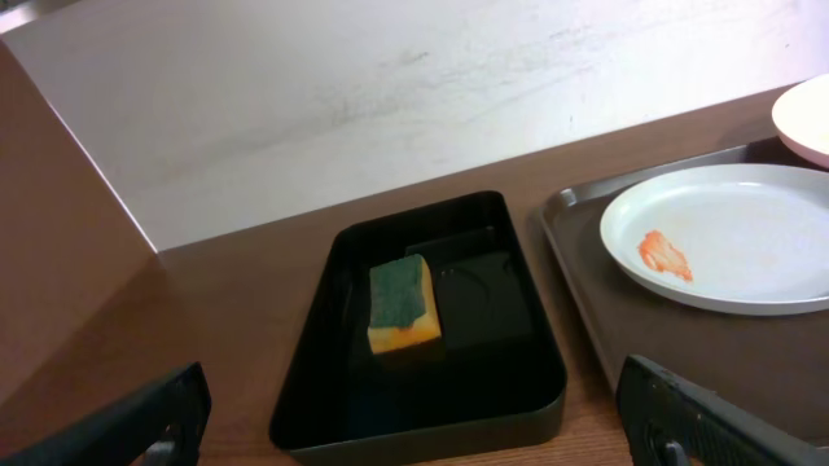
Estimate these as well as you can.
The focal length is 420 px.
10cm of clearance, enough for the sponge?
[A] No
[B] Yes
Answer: [B] Yes
